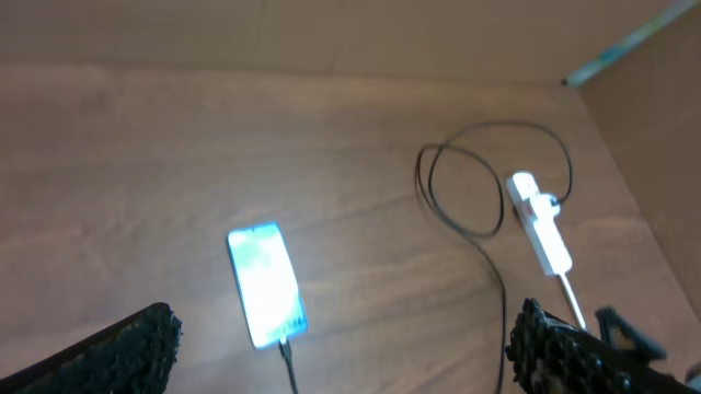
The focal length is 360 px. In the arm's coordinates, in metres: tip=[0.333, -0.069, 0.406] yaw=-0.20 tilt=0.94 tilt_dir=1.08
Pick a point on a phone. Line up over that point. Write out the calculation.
Phone: at (268, 289)
Going straight down, the gripper lands at: (228, 351)
Error right in the image: about 0.041 m
Error up in the image: about 0.079 m
Image right, in the arm's axes = (cos(yaw), sin(yaw)) = (cos(-0.20), sin(-0.20)) = (0.980, -0.199)
Image up, in the arm's axes = (-sin(yaw), cos(yaw)) = (0.199, 0.980)
Move = error right * image right + error up * image up = 0.041 * (0.980, -0.199) + 0.079 * (0.199, 0.980) = (0.056, 0.069) m
Goal = tip + move = (0.333, -0.069) + (0.056, 0.069) = (0.389, 0.000) m
Distance to move = sqrt(0.056^2 + 0.069^2) = 0.089 m
Lined up already (within 0.02 m)? 0.089 >= 0.02, so no
